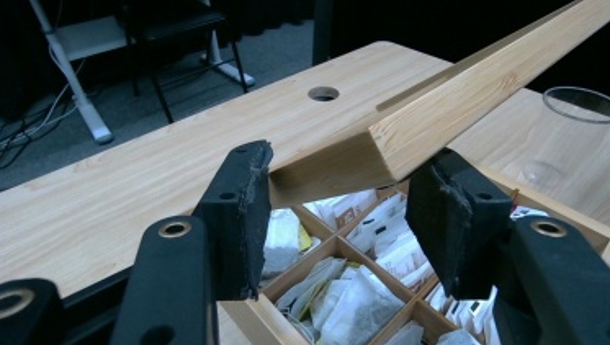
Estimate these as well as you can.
Next: the spot at [393, 296] or the lid at [475, 97], which is closer to the camera? Answer in a sentence.
I'd say the lid at [475, 97].
Please tell me the depth of the spot at [223, 126] as seen from the camera. Tell me briefly.
19.6 inches, roughly.
Report the depth value at the spot at [69, 210]. Answer in a sentence.
Its depth is about 15.0 inches.
The spot at [116, 216] from the spot at [69, 210], distance? Tell me briefly.
Looks like 2.2 inches.
